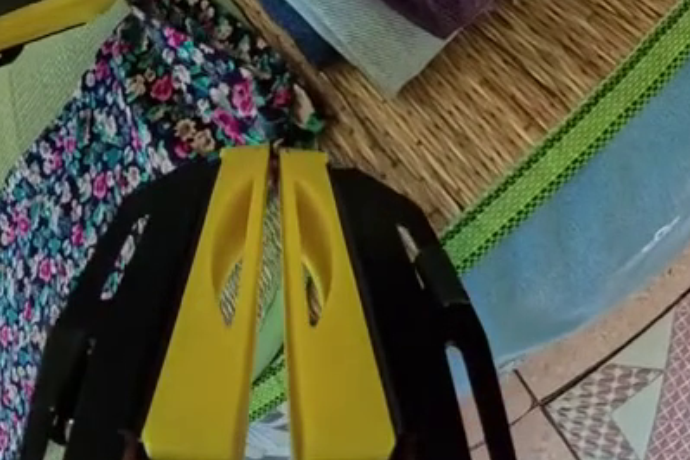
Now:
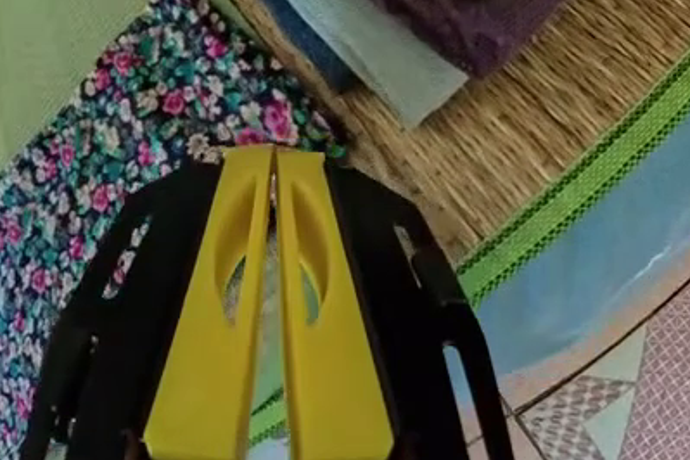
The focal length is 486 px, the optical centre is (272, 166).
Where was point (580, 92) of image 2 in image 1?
[563, 52]
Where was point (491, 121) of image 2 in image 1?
[472, 87]
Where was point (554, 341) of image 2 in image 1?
[558, 321]
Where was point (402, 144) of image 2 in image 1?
[383, 116]
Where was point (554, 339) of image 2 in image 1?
[558, 319]
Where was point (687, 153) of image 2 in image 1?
[684, 112]
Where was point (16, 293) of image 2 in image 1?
[25, 283]
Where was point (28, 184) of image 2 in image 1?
[36, 176]
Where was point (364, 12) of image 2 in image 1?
out of view
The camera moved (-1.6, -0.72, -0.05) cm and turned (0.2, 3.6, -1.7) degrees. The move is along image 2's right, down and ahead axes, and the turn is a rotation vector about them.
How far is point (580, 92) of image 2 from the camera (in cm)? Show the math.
In image 1: (563, 52)
Lens distortion: too large to triangulate
Estimated depth: about 12.5 cm
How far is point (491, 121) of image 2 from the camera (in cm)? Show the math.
In image 1: (472, 87)
Lens distortion: too large to triangulate
Estimated depth: about 13.8 cm
